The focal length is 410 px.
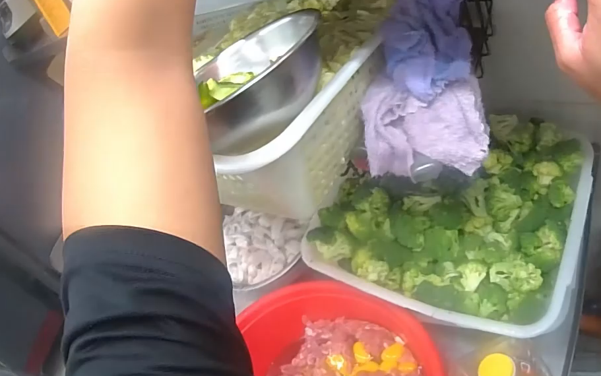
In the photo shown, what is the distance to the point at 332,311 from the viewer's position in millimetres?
778

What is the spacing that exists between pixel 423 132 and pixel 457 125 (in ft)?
0.111

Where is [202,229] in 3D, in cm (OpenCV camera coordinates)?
(-4.9, 2.1, 19.8)

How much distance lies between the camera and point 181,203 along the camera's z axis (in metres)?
0.187

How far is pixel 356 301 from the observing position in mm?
720

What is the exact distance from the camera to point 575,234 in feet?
1.497

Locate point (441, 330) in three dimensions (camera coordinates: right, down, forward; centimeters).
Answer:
(25.9, 28.8, 72.9)

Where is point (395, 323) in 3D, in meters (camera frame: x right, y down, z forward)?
(0.157, 0.243, 0.678)

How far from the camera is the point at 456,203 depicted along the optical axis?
0.556m

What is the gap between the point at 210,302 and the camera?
175 millimetres

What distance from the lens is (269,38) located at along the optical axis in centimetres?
39.7

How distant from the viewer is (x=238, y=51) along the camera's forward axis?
1.445ft

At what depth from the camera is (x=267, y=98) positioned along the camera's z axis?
0.338 metres
